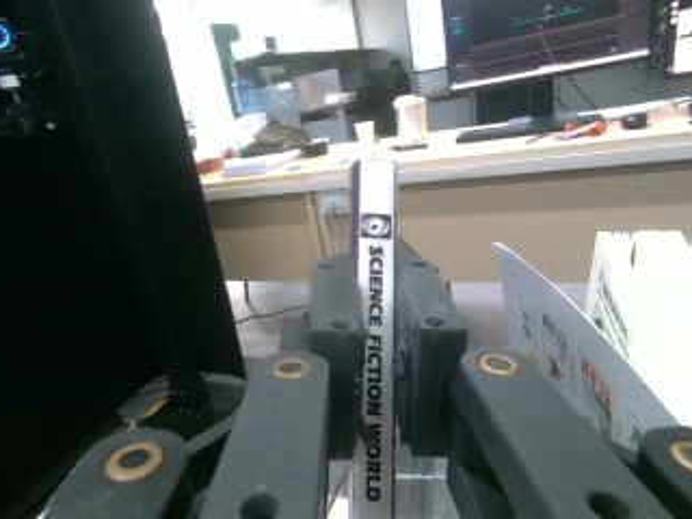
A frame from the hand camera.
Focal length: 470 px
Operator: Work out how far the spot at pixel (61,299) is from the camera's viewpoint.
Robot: 128.9 cm
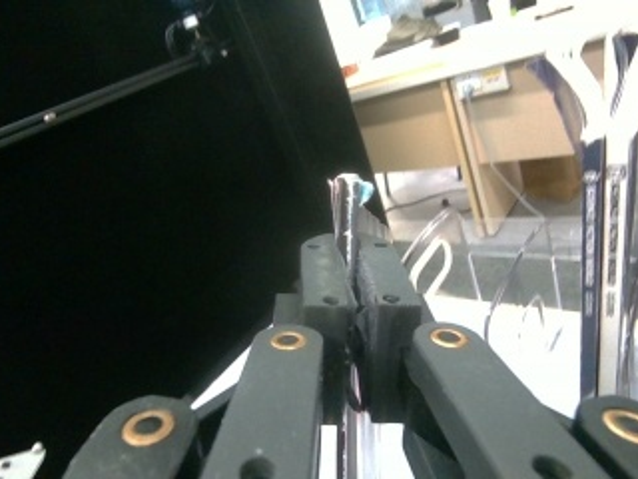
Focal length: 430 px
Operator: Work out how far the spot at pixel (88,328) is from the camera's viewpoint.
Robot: 117.2 cm
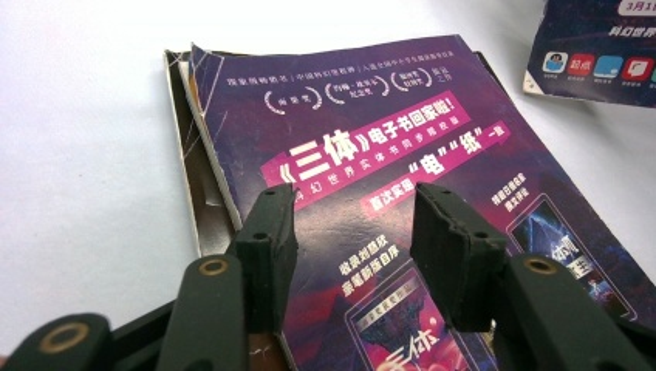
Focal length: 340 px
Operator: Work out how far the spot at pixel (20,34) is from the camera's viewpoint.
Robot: 15.4 cm
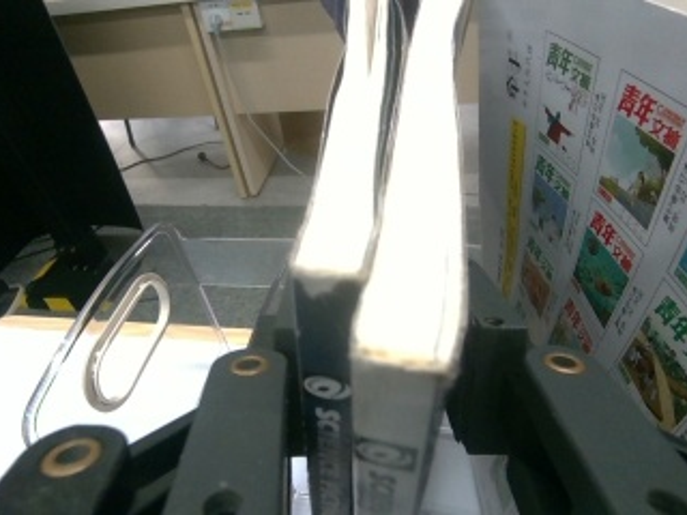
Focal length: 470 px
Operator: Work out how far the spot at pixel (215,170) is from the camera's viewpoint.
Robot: 192.8 cm
